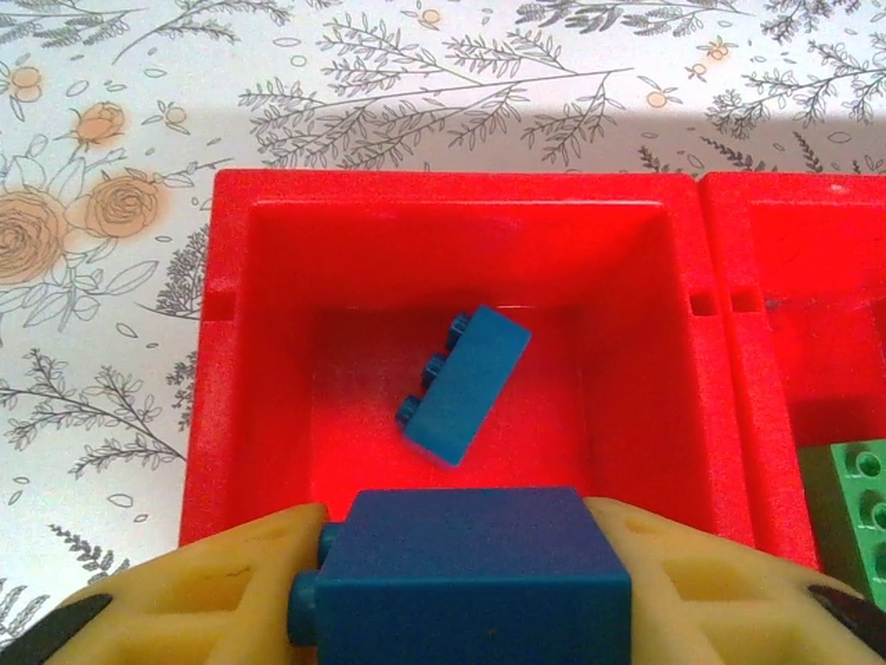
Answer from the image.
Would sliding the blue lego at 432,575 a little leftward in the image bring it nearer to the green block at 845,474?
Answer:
No.
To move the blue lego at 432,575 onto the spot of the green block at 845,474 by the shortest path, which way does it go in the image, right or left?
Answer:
Right.
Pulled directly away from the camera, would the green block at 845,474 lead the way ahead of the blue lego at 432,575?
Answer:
Yes.
